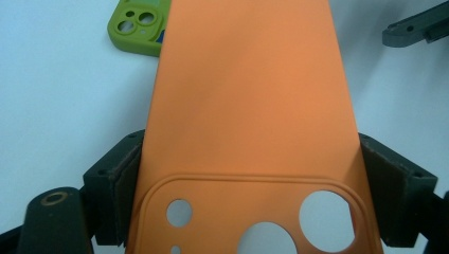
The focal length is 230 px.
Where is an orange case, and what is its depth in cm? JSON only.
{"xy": [251, 145], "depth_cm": 7.3}
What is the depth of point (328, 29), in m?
0.09
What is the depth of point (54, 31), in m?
0.19
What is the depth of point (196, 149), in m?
0.07
